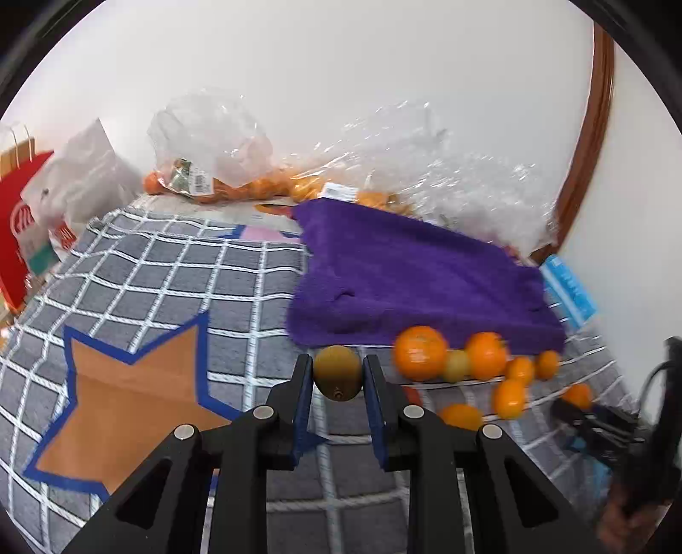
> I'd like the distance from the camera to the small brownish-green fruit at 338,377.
Around 10.9 centimeters.
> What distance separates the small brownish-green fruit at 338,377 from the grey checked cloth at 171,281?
Around 17.4 centimeters.
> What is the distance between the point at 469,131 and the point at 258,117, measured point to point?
Around 41.3 centimeters.
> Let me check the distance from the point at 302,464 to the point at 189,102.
Around 34.9 centimeters.
